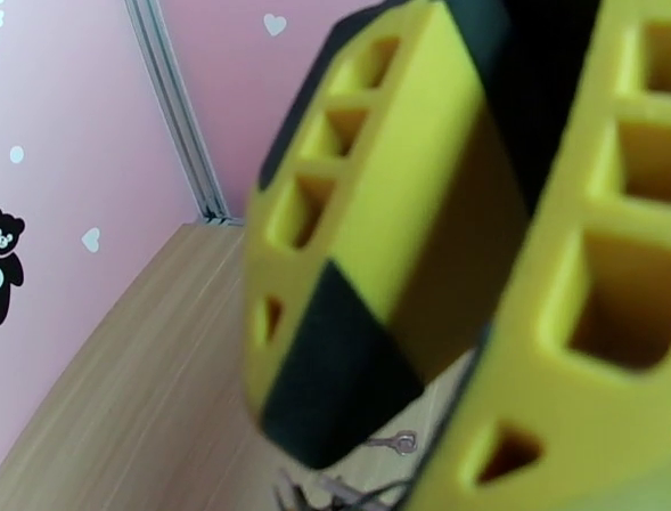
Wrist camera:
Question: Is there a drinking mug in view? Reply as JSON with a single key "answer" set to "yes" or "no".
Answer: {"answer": "no"}

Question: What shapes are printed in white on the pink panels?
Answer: There are white hearts and roundish dots.

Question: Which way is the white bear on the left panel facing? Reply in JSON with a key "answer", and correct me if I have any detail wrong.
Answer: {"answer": "The bear on the left panel is mostly black, not white."}

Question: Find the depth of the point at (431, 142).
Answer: It's about 0.063 m away.

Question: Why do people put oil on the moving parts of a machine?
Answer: Oil reduces friction, so the parts move more smoothly and wear out more slowly.

